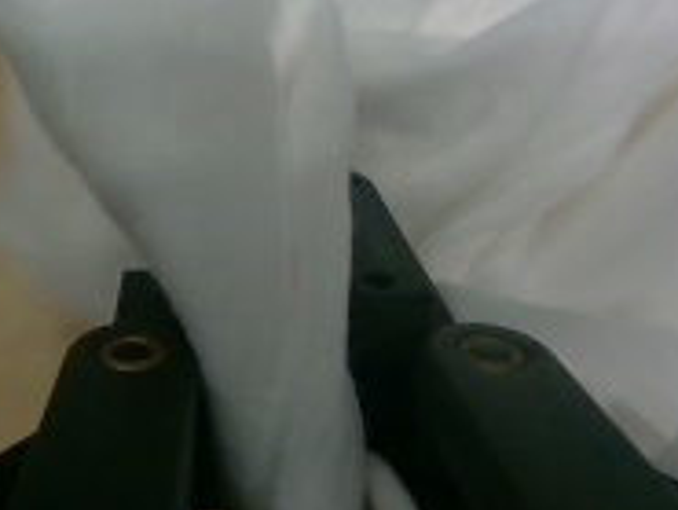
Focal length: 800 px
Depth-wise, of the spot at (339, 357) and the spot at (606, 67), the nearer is the spot at (339, 357).
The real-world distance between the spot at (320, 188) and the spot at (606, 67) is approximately 59 mm.
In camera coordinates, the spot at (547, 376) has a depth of 76 mm.
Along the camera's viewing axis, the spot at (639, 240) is 118 mm out.
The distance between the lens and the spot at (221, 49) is 124 mm.
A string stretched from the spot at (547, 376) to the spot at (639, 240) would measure 50 mm.
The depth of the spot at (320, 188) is 99 mm.
